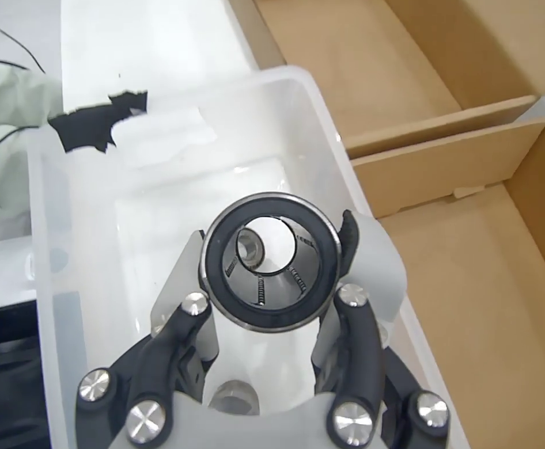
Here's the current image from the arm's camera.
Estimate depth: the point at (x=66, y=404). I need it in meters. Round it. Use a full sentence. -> In this image, the depth of the point at (x=66, y=404) is roughly 0.13 meters.
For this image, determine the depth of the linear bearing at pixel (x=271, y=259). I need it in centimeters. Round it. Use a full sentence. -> The range from the camera to the linear bearing at pixel (x=271, y=259) is 25 centimeters.
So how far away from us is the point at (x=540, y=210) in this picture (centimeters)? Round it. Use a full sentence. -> The z-distance from the camera to the point at (x=540, y=210) is 25 centimeters.
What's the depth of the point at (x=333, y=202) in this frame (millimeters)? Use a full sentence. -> The range from the camera to the point at (x=333, y=202) is 196 millimeters.
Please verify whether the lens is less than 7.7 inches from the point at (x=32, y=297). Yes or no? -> No
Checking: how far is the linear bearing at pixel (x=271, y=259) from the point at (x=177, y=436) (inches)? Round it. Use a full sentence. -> Measured point to point, the linear bearing at pixel (x=271, y=259) and the point at (x=177, y=436) are 8 inches apart.
